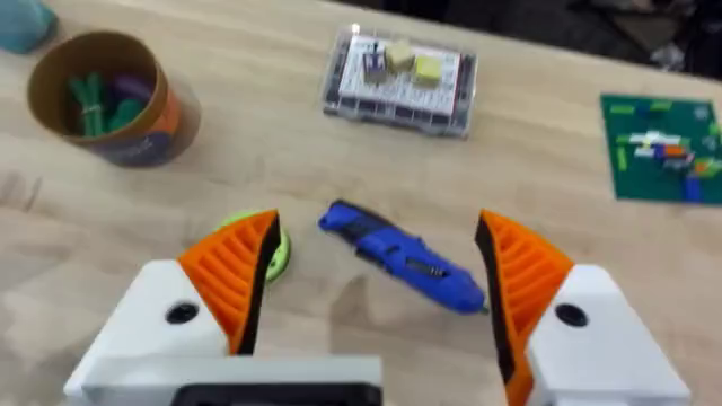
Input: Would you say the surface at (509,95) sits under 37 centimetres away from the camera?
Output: no
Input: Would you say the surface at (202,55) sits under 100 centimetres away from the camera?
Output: yes
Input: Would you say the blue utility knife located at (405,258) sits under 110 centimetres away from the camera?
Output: yes
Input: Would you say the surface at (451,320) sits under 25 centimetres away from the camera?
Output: no
